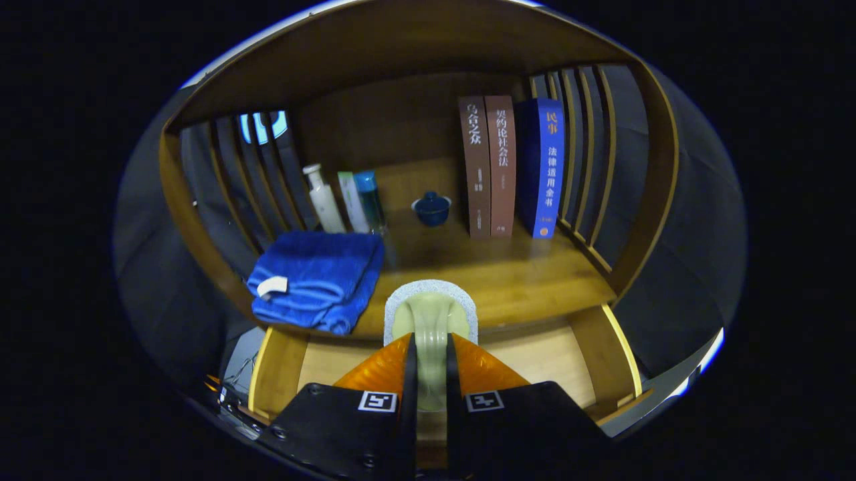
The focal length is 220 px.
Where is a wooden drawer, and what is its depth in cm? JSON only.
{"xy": [275, 373], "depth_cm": 22.4}
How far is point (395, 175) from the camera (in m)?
0.49
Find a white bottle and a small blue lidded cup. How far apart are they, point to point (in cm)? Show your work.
White bottle: at (322, 200), depth: about 39.8 cm
Small blue lidded cup: at (433, 208), depth: about 41.3 cm
Gap in the image plane: about 22.7 cm
Depth gap = 41.3 - 39.8 = 1.5 cm
Distance = sqrt(gap in the image plane^2 + depth gap^2) = sqrt(22.7^2 + 1.5^2) = 22.7 cm
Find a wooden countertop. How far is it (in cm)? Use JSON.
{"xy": [529, 280], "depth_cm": 29.1}
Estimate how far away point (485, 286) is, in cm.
29.6
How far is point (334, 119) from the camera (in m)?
0.39
